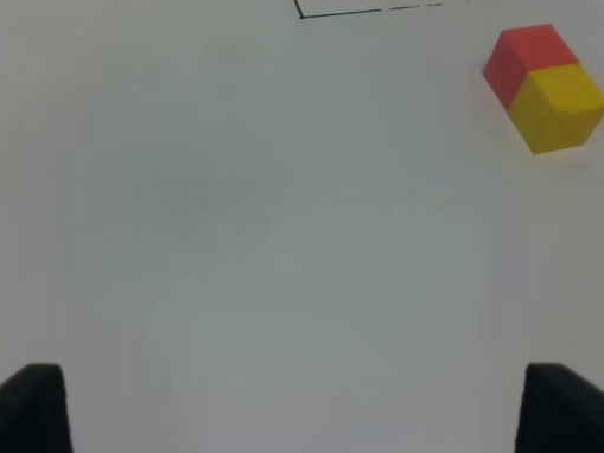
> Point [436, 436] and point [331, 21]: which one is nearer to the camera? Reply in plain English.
Going with point [436, 436].
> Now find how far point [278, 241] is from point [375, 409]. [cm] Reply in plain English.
My estimate is 10.8 cm.
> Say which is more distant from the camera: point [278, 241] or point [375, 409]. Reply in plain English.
Point [278, 241] is further away.
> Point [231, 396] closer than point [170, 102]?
yes
